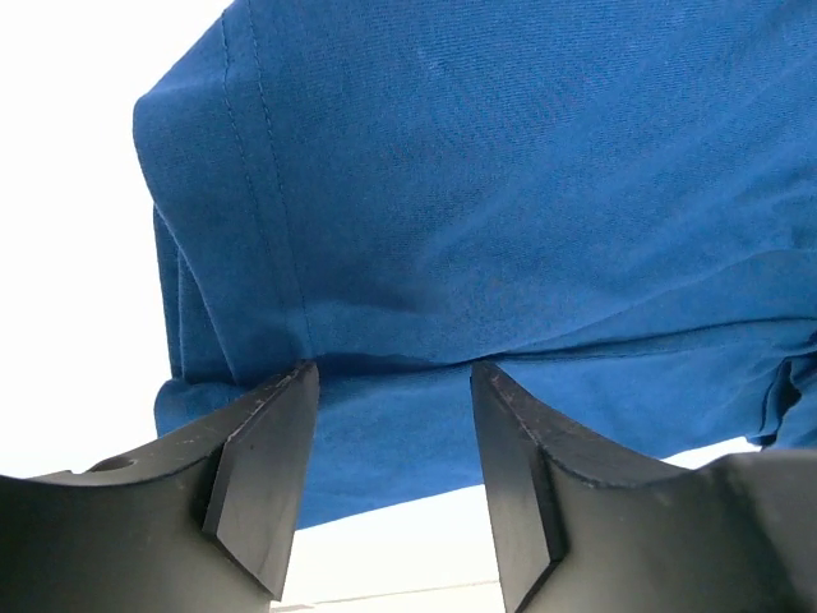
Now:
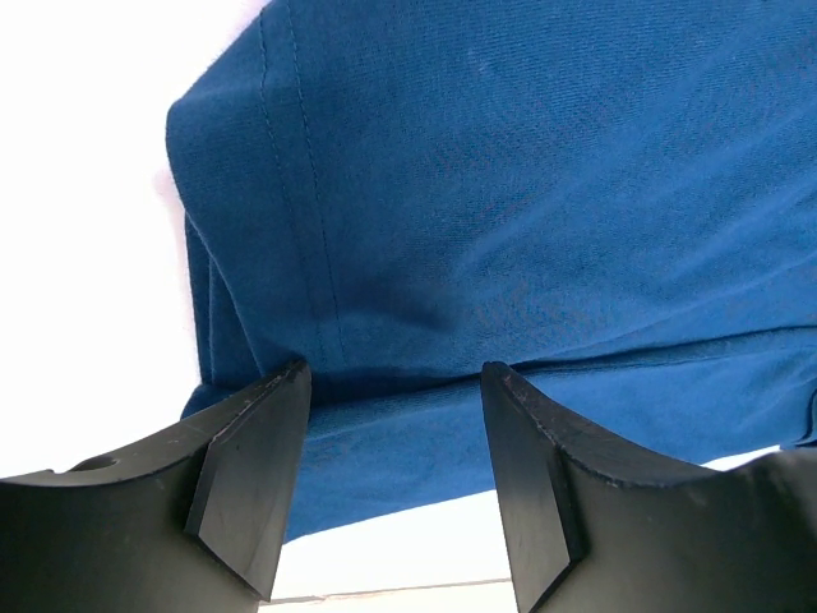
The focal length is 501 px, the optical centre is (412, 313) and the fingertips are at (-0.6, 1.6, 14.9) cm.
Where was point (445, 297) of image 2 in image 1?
[410, 288]
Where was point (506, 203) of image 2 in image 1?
[462, 197]
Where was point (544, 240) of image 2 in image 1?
[501, 234]
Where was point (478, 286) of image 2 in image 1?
[441, 279]
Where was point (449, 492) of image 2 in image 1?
[424, 488]
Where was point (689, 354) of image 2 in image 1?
[649, 347]
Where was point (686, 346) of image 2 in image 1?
[646, 340]
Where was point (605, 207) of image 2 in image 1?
[557, 202]
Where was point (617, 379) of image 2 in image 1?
[582, 372]
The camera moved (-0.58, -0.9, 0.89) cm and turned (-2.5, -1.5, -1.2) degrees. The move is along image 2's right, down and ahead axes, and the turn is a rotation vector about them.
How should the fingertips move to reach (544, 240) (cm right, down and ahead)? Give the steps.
Match in image 1: (501, 234)
Lens distortion: small
With the camera's turn undone = (501, 234) rotated by (2.5, 1.5, 1.2) degrees = (517, 213)
Disparity in x = 517 - 544 = -27 px
Pixels from centre = 517 - 412 = 105 px
Depth = (focal length * move right - pixels from centre * move ahead) / disparity = (501 * (-0.58) - 105 * 0.89) / (-27) = (-290.58 - 93.45) / (-27) = -384.03 / (-27) = 14.2 cm
Right of the camera = (x - centre x) * depth / focal length = (544 - 412) * 14.2 / 501 = 3.7 cm
Down from the camera = (y - centre y) * depth / focal length = (240 - 313) * 14.2 / 501 = -2.1 cm
Offset = (right, down, depth) - fingertips = (3.7, -2.1, 14.2) - (-0.6, 1.6, 14.9) = (4.3, -3.7, -0.7) cm
Between the fingers? no
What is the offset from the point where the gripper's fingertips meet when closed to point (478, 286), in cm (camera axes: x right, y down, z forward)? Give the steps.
Match in image 1: (441, 279)
Lens distortion: small
With the camera's turn undone = (441, 279) rotated by (2.5, 1.5, 1.2) degrees = (455, 258)
Disparity in y = 258 - 286 = -28 px
Pixels from centre = 258 - 313 = -55 px
Depth = (focal length * move down - pixels from centre * move ahead) / disparity = (501 * (-0.9) - (-55) * 0.89) / (-28) = (-450.9 - (-48.95)) / (-28) = -401.95 / (-28) = 14.4 cm
Right of the camera = (x - centre x) * depth / focal length = (478 - 412) * 14.4 / 501 = 1.9 cm
Down from the camera = (y - centre y) * depth / focal length = (286 - 313) * 14.4 / 501 = -0.8 cm
Offset = (right, down, depth) - fingertips = (1.9, -0.8, 14.4) - (-0.6, 1.6, 14.9) = (2.5, -2.4, -0.5) cm
Between the fingers? no
